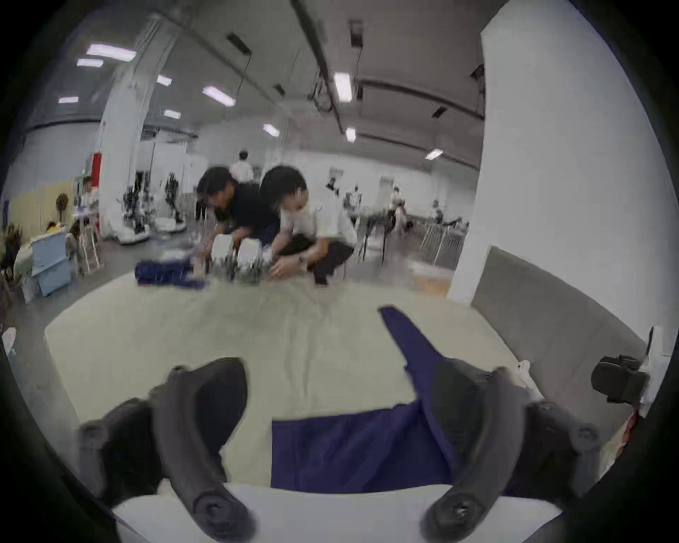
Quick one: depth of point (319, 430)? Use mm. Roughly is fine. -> about 351 mm
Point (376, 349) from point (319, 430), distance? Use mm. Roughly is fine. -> about 355 mm
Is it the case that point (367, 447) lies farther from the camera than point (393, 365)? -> no
